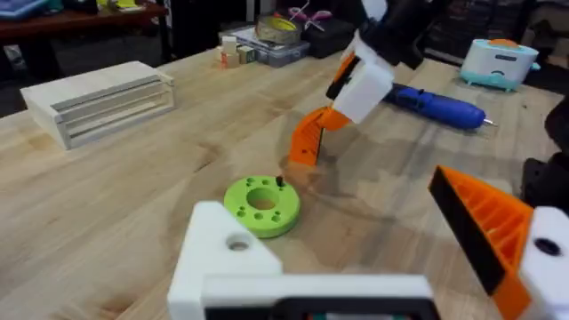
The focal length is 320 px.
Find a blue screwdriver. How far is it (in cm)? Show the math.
Position in the image: (441, 101)
Endpoints: (431, 119), (438, 94)
Size in pixels = sqrt((438 - 431)^2 + (119 - 94)^2) = 26 px
Actual size ≈ 4.7 cm
Distance from the camera = focal length * actual size / size in pixels = 320 * 4.7 / 26 = 57.8 cm
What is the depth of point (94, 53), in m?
2.87
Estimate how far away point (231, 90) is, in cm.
63.8
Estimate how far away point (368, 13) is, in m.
0.33
